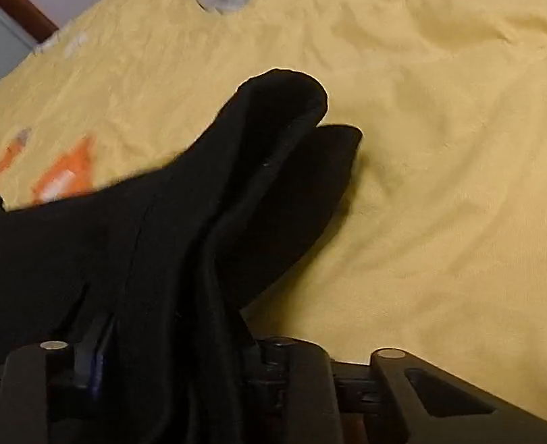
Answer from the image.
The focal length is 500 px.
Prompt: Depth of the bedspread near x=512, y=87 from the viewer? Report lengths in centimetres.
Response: 15.4 cm

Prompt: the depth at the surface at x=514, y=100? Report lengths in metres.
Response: 0.151 m

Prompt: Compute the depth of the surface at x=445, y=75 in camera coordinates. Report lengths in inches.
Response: 6.9 in

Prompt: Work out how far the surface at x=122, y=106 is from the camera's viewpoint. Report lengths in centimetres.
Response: 33.5 cm

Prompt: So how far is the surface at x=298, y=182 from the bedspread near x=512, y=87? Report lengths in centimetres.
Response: 8.2 cm

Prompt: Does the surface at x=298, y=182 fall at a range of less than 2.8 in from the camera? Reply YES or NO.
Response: NO

